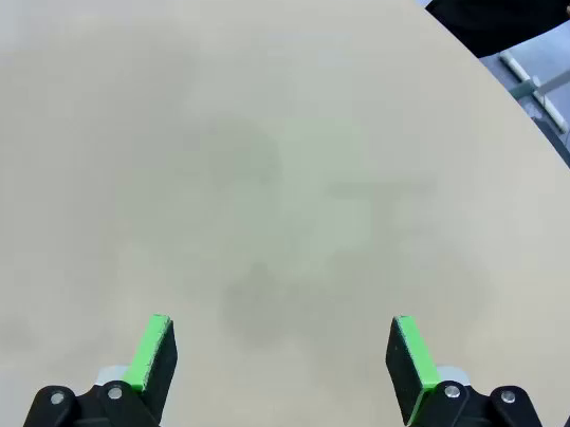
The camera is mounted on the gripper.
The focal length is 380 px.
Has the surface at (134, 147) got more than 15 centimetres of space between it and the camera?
Yep.
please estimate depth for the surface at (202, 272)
25.5 centimetres.
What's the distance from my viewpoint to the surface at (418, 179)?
29.8 centimetres.
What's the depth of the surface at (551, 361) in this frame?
30.8 centimetres.
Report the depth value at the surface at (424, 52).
32.0 centimetres.
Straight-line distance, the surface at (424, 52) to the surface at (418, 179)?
12.6 centimetres.
